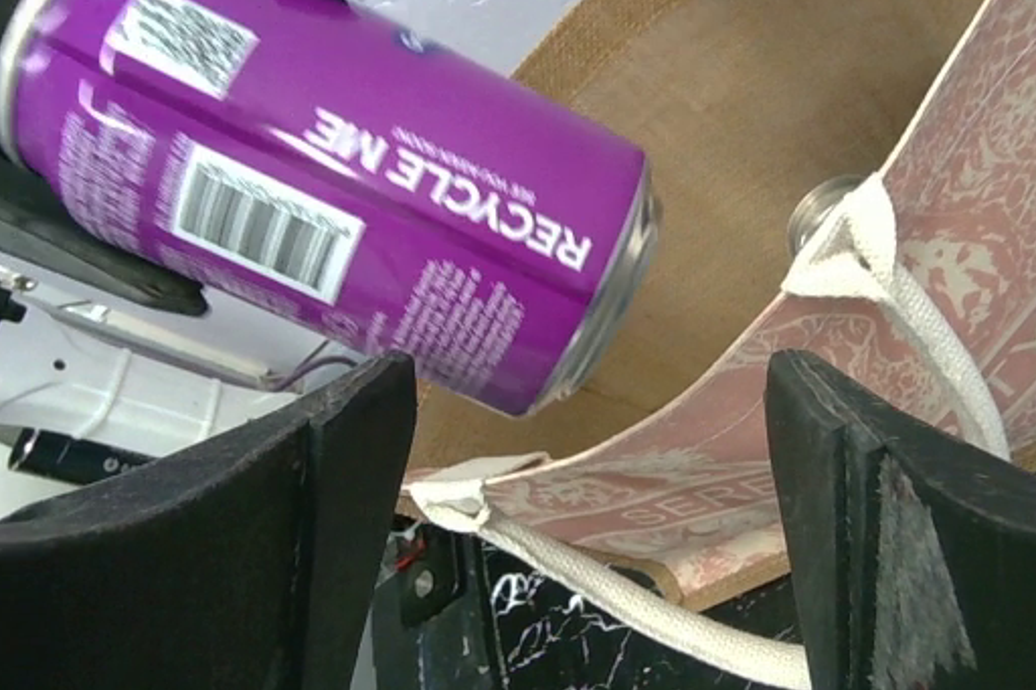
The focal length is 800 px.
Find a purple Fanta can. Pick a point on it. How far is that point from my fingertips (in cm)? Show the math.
Where the fingertips would meet: at (591, 362), depth ≈ 14.9 cm
Purple Fanta can: at (243, 128), depth ≈ 13.3 cm
Ahead = object depth - fingertip depth = 13.3 - 14.9 = -1.6 cm
Right of the fingertips ≈ -5.8 cm
Down from the fingertips ≈ -4.1 cm
Straight-line distance = √(ahead² + right² + down²) = √((-1.6)² + (-5.8)² + (-4.1)²) = 7.3 cm
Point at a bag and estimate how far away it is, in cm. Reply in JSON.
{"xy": [1034, 276], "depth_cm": 26.3}
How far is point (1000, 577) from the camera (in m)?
0.06
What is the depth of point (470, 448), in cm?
34.9
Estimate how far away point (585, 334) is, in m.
0.15
